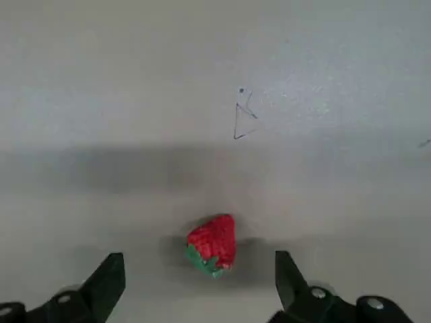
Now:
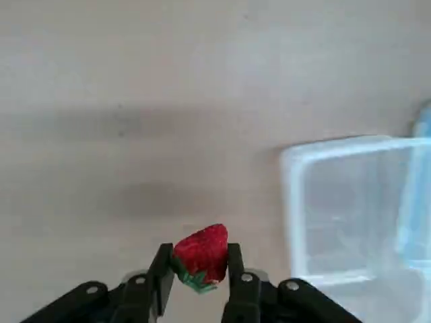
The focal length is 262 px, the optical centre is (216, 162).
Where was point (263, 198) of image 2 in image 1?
out of view
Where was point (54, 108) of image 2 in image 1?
[140, 100]
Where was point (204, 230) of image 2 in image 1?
moved
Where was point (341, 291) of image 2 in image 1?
out of view
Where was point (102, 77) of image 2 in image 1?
[223, 46]
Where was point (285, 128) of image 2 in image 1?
out of view
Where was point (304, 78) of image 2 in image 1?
out of view
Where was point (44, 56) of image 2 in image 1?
[132, 17]
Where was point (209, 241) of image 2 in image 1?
moved
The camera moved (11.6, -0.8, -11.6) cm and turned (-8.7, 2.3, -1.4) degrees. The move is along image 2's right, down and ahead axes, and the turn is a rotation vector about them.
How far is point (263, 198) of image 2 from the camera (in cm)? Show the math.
Same point in image 1: out of view, so can't triangulate
Depth by eye ≈ 29.8 cm
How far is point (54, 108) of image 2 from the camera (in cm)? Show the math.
Same point in image 1: (140, 100)
Lens distortion: small
Without the rotation = (140, 100) rotated by (8.7, -2.3, 1.4) degrees = (126, 53)
Parallax in x = 126 - 54 = 72 px
Pixels from centre = 126 - 216 = -90 px
Depth = (focal length · move right - pixels from centre · move ahead) / parallax = (262 · 11.6 - (-90) · (-11.6)) / 72 = (3039.2 - 1044) / 72 = 1995.2 / 72 = 27.7 cm
